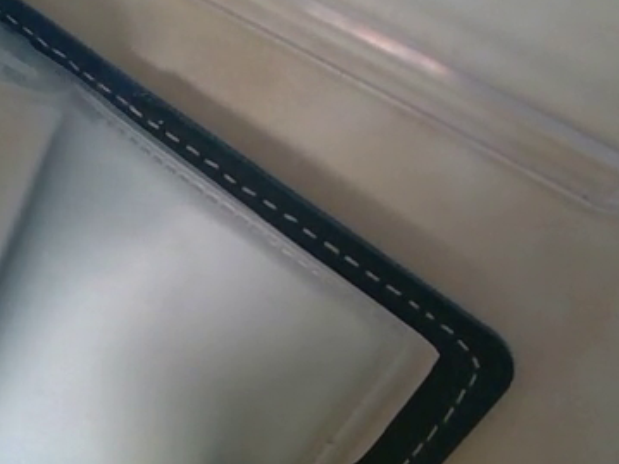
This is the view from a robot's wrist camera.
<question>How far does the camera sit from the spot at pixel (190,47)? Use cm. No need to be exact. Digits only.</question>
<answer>9</answer>
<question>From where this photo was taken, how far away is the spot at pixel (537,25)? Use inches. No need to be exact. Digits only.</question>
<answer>3</answer>
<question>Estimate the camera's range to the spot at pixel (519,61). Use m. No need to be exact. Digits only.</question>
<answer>0.08</answer>
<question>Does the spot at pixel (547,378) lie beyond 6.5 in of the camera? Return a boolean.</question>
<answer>false</answer>
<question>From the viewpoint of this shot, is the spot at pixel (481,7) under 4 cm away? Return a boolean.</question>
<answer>false</answer>
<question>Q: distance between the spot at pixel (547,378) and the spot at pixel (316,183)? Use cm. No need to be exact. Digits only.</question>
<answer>4</answer>
